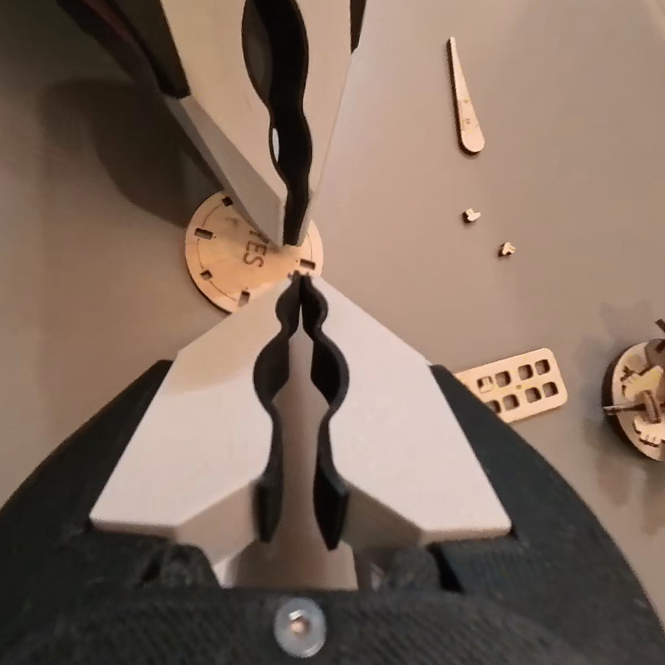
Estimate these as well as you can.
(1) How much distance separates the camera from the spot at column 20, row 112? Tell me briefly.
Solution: Around 151 millimeters.
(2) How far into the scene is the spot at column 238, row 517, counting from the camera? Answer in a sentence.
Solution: It's roughly 69 millimeters from the lens.
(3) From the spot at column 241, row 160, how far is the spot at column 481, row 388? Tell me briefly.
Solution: Roughly 130 millimeters.
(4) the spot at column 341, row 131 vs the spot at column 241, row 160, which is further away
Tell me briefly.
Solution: The spot at column 341, row 131.
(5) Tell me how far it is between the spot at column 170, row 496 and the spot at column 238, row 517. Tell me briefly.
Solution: Straight line: 11 millimeters.
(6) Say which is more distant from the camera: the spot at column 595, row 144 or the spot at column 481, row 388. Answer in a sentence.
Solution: That would be the spot at column 595, row 144.
